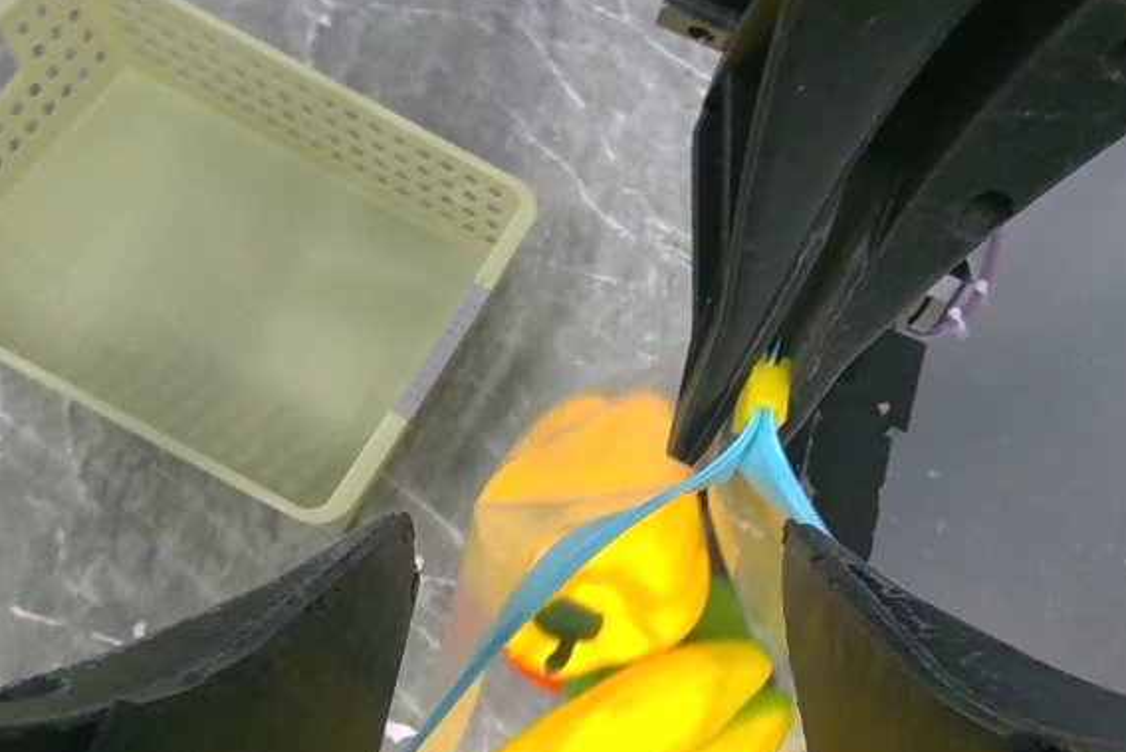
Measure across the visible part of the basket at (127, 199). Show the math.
True size ≈ 21.7 cm
Edges: (61, 392), (249, 38)
Apparent size = √((249 − 61)² + (392 − 38)²) = 401 px
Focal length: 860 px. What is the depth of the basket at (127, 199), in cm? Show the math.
Distance = focal length × true size / apparent size = 860 × 21.7 / 401 = 46.5 cm
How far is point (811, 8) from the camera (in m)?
0.113
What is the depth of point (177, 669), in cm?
8.3
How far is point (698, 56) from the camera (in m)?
0.607
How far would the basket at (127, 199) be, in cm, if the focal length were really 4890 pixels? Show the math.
Distance = focal length × true size / apparent size = 4890 × 21.7 / 401 = 264.6 cm
